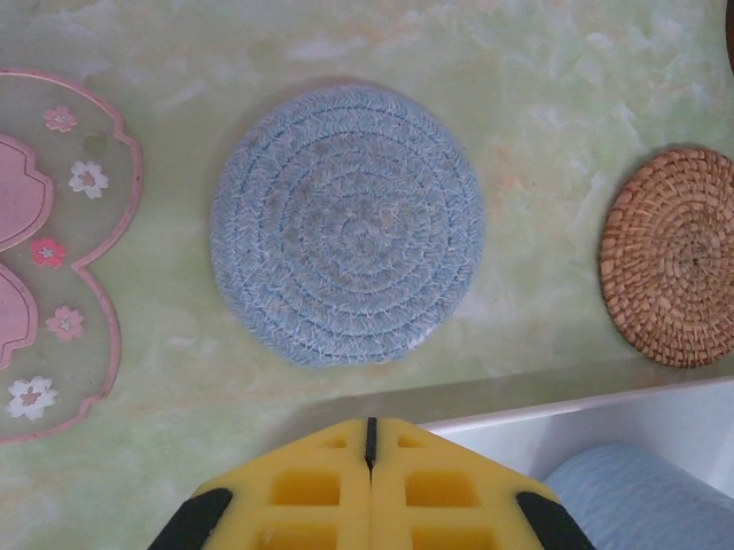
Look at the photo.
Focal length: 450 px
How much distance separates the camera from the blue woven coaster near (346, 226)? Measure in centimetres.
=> 16.9
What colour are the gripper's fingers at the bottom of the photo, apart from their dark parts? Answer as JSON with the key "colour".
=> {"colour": "yellow"}
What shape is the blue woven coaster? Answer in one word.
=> round
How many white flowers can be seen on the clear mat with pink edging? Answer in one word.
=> two
